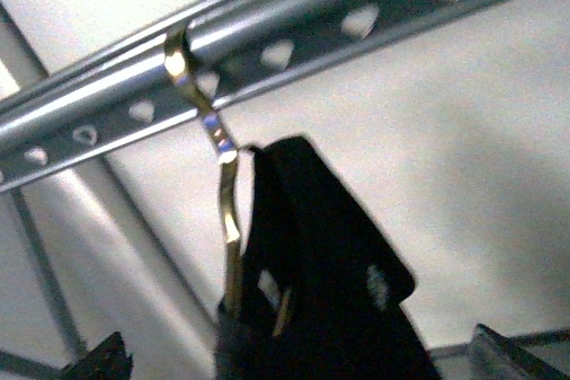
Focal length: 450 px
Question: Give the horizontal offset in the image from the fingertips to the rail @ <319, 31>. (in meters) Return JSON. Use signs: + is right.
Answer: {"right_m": 0.031}

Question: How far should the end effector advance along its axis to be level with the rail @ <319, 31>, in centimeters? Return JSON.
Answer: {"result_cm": 21.5}

